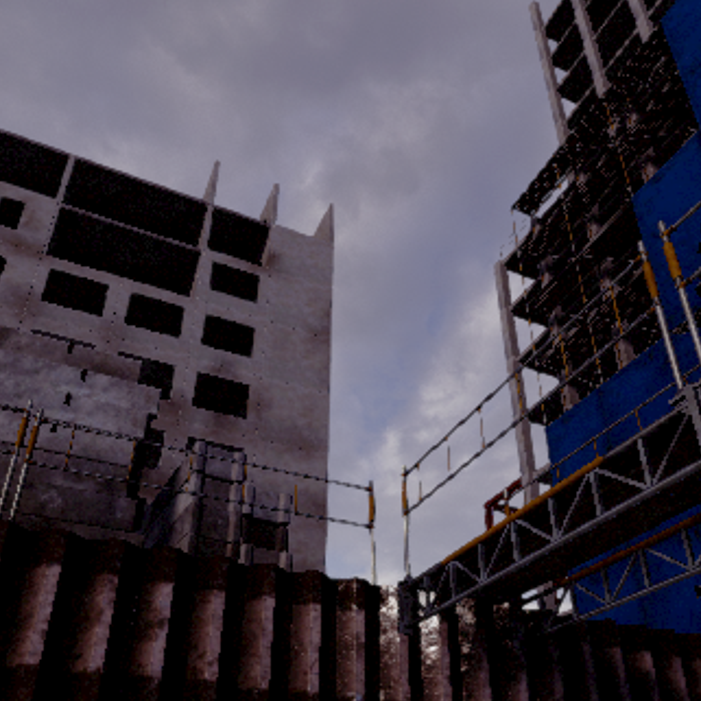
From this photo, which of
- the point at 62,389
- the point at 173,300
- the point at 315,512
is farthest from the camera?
the point at 173,300

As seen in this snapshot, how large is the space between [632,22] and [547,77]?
6960mm

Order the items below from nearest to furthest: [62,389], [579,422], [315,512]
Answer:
[62,389], [579,422], [315,512]

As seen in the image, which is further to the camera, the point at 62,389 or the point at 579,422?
the point at 579,422

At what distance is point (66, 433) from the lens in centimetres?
756

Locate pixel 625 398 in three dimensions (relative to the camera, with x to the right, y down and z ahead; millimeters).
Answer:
(11796, 2230, 29744)

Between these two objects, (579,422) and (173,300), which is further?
(173,300)

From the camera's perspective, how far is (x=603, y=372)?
120ft

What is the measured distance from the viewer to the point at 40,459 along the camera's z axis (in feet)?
23.9

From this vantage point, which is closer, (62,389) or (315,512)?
(62,389)

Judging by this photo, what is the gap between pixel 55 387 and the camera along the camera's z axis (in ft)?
25.8

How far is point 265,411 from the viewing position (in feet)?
123

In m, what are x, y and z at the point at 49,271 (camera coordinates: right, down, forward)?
(-15.28, -3.66, 36.93)

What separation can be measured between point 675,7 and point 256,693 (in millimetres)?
38044

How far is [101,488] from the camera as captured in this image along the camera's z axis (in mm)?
7369

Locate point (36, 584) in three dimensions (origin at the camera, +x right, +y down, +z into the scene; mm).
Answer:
(-2759, 2073, 5925)

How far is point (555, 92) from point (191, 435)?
38.9m

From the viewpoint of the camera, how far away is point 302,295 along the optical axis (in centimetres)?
4359

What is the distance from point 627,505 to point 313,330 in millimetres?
37899

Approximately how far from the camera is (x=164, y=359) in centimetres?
3669

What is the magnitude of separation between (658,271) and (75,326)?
27346 mm

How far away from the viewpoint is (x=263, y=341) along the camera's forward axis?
40.2 meters

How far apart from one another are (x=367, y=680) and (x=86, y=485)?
358 cm
